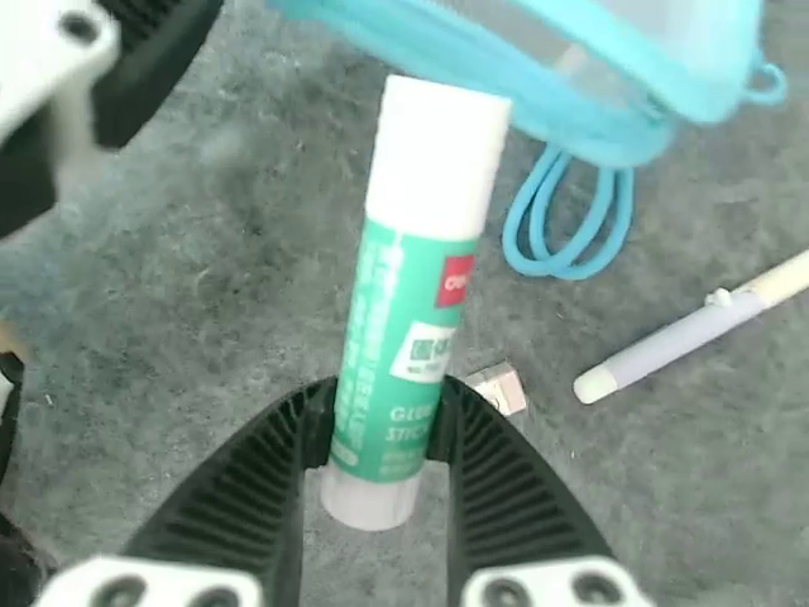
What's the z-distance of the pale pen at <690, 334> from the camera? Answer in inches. 8.8 in
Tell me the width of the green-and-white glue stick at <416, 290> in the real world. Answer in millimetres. 22 mm
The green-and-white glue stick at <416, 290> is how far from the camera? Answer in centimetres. 10.6 cm
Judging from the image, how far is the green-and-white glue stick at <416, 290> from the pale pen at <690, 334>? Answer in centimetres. 15.9 cm
